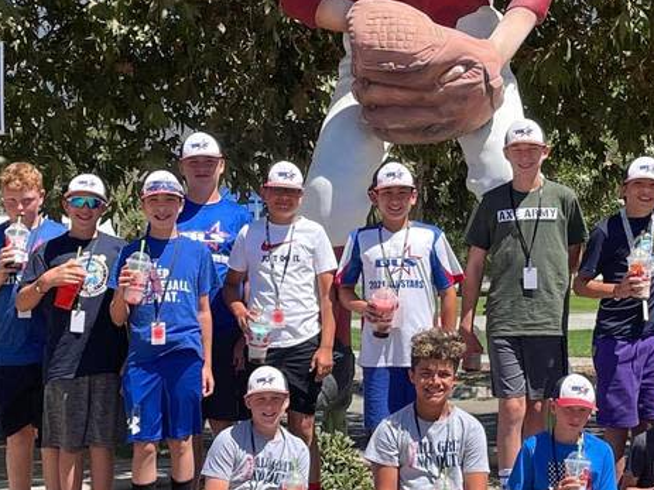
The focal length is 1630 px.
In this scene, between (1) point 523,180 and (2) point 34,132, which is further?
(2) point 34,132

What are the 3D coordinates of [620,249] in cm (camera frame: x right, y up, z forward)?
(122, -2, 672)

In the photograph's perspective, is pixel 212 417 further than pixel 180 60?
No

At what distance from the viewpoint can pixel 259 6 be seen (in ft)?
36.6

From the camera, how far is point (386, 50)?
7200 mm

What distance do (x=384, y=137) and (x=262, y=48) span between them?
3.99 meters

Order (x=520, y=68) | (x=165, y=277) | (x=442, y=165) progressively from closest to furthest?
(x=165, y=277)
(x=520, y=68)
(x=442, y=165)

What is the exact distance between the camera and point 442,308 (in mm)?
6814

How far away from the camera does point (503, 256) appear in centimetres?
676

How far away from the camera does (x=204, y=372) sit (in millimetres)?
6782

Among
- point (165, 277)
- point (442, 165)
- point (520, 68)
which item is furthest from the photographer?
point (442, 165)

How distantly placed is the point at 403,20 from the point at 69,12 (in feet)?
14.9

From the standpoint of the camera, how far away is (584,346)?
30641mm

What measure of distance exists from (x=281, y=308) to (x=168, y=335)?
490 millimetres

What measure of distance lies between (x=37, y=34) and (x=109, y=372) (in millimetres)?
5043

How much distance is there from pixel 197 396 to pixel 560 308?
154 centimetres

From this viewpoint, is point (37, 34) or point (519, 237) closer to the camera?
point (519, 237)

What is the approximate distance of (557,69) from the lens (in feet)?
34.9

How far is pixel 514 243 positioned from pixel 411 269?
1.46 ft

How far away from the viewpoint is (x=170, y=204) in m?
6.75

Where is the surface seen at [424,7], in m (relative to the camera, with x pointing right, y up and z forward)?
(0.46, 1.13, 7.72)

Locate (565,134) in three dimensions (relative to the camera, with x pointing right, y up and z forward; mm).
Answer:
(1839, 849, 12485)

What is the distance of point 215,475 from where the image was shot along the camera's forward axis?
245 inches
